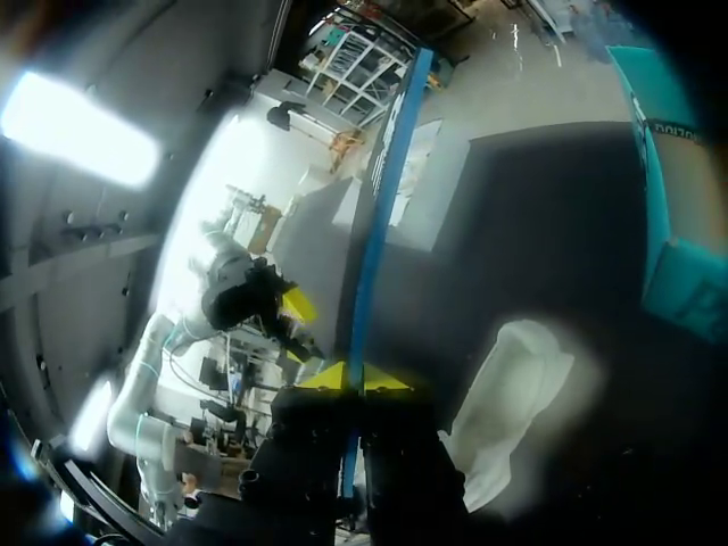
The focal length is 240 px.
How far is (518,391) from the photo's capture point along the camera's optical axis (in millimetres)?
167

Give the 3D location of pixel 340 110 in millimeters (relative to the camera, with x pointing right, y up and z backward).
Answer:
(-334, 3484, -4209)

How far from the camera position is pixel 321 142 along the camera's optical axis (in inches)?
171.50

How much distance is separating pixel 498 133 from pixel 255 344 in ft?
7.630

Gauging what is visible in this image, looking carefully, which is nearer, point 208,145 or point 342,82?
point 342,82

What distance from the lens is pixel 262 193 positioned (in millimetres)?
4087

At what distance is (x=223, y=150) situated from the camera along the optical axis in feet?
11.721

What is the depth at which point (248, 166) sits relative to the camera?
3.862 m

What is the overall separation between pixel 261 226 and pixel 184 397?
3895mm

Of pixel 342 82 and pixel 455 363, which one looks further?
pixel 342 82

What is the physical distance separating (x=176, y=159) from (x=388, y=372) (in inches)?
193.99

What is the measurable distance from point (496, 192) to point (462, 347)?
0.276 meters

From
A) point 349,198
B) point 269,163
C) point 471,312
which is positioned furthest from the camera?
point 269,163

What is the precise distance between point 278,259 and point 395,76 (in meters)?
3.174

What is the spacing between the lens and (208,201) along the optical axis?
364.7 centimetres

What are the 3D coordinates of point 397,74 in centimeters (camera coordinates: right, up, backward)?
(59.2, 290.0, -251.8)

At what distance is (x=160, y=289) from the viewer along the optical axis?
11.190 ft

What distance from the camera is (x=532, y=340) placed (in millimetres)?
157

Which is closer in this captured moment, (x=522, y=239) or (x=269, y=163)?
(x=522, y=239)

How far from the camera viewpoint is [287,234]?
83.72 inches

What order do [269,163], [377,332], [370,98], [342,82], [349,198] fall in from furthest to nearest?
[269,163], [370,98], [342,82], [349,198], [377,332]

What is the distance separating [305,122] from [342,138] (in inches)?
34.27

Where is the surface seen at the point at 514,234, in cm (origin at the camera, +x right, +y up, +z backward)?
(24.5, 6.3, -30.9)
